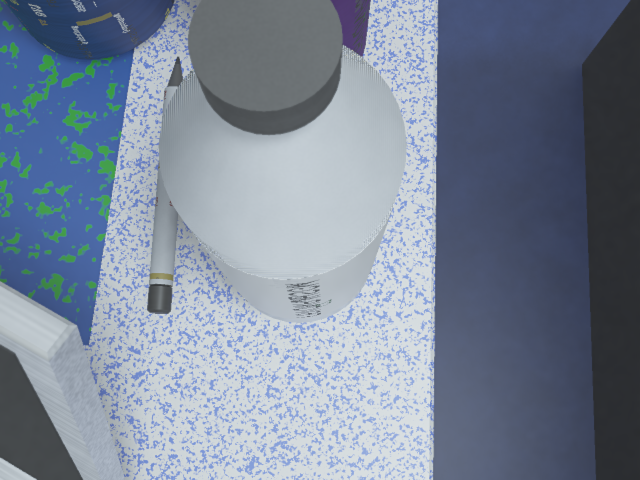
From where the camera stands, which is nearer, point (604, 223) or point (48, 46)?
point (48, 46)

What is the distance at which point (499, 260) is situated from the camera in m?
1.174

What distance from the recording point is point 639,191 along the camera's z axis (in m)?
0.988

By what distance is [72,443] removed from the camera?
191mm

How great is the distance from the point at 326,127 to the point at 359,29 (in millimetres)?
164

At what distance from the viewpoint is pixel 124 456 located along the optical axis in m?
0.324

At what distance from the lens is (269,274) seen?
212 millimetres

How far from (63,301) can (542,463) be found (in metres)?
0.939

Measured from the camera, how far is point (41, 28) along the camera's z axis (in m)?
0.332

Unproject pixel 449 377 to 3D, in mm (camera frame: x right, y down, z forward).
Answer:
(195, 207, 1137)

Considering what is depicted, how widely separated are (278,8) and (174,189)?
67 millimetres

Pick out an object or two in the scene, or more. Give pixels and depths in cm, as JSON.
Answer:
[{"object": "bottle", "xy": [287, 173], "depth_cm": 17.2}]

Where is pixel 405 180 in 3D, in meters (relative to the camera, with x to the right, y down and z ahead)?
(0.040, -0.028, 0.350)

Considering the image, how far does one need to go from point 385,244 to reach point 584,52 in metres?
1.040

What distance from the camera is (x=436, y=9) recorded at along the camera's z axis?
1.212 ft

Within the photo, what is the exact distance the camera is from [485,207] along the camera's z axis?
1192mm

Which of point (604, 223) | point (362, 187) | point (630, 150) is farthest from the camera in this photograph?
point (604, 223)

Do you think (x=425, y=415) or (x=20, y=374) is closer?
(x=20, y=374)
